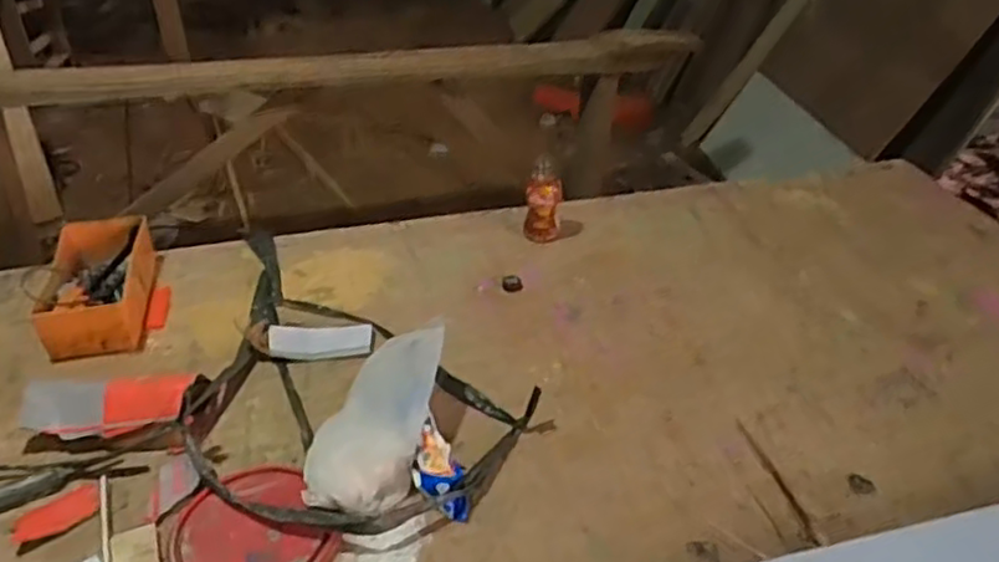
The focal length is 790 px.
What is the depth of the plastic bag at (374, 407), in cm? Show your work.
Endpoints: (398, 334), (349, 512)
Physical size ≈ 21.5 cm
Size in the image = sqrt((398 - 349)^2 + (512 - 334)^2) = 185 px
Depth = focal length * physical size / size in the image = 790 * 21.5 / 185 = 91.8 cm
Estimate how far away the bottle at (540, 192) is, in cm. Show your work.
Endpoints: (545, 153), (540, 242)
Physical size ≈ 14.8 cm
Size in the image = sqrt((545 - 540)^2 + (242 - 153)^2) = 89 px
Depth = focal length * physical size / size in the image = 790 * 14.8 / 89 = 131.4 cm
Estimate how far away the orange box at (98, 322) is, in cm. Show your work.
Endpoints: (94, 220), (94, 356)
Physical size ≈ 19.8 cm
Size in the image = 356 - 220 = 136 px
Depth = focal length * physical size / size in the image = 790 * 19.8 / 136 = 115.0 cm
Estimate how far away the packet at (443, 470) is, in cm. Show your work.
Endpoints: (430, 414), (466, 521)
Physical size ≈ 12.7 cm
Size in the image = sqrt((466 - 430)^2 + (521 - 414)^2) = 113 px
Depth = focal length * physical size / size in the image = 790 * 12.7 / 113 = 88.8 cm
